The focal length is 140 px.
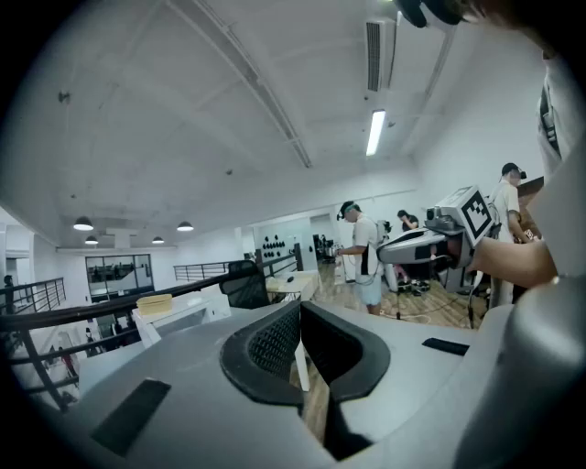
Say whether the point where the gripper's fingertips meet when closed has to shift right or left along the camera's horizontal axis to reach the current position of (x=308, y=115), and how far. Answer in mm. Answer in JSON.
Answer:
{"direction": "right", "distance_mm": 196}

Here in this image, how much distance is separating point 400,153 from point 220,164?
4.953 metres

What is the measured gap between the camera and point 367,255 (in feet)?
4.823

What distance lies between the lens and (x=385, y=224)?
4.764 feet

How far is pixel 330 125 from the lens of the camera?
2.401 metres

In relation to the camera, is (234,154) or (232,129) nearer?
(232,129)

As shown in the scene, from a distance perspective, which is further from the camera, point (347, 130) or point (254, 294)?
point (347, 130)

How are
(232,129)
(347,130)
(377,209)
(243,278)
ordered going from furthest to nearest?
(377,209), (347,130), (232,129), (243,278)

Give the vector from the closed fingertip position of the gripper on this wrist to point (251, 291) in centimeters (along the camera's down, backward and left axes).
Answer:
(57.0, -126.4, 49.6)

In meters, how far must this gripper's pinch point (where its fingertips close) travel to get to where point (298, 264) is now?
3.814

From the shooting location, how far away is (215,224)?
4.332 meters

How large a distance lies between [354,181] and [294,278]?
3081mm

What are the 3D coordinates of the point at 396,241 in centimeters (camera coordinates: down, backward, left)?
(1.5, -22.2, -18.3)

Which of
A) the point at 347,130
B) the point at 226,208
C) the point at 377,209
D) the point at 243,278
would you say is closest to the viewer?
the point at 243,278

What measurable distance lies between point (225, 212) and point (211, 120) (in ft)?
9.713

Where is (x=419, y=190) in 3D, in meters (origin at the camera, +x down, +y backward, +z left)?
(-1.204, -3.070, -3.466)

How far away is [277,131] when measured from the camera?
96.70 inches

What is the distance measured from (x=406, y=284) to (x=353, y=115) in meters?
3.579

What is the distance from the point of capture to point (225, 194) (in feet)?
14.085

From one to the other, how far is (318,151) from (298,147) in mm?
660

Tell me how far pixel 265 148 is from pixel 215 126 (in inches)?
47.64

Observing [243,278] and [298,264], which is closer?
[243,278]

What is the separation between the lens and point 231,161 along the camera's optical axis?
9.810 feet

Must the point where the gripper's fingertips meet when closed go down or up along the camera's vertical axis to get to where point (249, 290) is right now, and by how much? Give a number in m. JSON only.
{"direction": "down", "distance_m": 0.558}

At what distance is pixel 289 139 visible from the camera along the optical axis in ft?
8.551

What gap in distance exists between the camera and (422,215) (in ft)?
10.036

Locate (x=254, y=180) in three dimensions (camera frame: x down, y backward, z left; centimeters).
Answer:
(-166.1, -410.8, 135.7)
